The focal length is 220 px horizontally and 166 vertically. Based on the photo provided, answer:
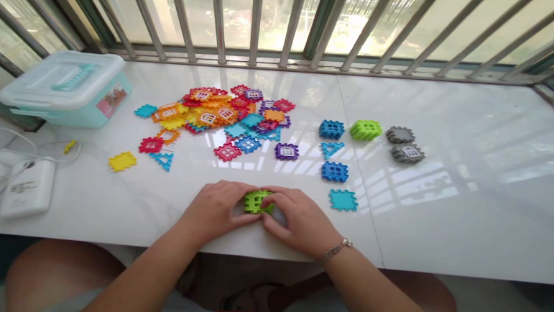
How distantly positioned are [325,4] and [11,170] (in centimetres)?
88.9

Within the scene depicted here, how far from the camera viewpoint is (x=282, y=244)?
1.284 feet

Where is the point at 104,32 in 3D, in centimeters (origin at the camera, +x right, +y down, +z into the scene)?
(-56.0, -53.3, 60.6)

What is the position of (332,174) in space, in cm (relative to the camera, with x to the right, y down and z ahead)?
(11.3, 4.9, 50.1)

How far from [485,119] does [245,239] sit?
3.320ft

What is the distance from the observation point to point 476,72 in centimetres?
76.7

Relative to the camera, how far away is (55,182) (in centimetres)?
40.3

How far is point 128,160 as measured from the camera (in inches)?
17.82

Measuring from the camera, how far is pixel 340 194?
48.7 cm

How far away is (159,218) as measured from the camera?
1.307 feet

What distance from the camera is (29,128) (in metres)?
0.45

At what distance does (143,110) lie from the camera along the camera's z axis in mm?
529

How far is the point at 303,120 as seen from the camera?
110.8 centimetres

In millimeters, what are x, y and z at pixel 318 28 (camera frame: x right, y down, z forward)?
(119, -483, 619)

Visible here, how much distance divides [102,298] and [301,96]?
95.6cm

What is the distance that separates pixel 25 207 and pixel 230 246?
1.260 ft
